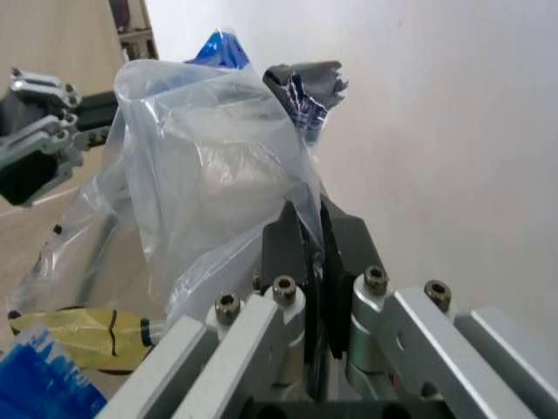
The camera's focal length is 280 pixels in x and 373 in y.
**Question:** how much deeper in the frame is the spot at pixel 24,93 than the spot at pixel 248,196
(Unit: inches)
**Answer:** The spot at pixel 24,93 is farther by 3.5 inches.

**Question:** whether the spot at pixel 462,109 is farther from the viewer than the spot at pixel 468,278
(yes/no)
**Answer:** no

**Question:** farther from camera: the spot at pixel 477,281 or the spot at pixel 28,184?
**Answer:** Probably the spot at pixel 477,281.

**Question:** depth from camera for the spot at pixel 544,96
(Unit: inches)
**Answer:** 11.7 inches from the camera.

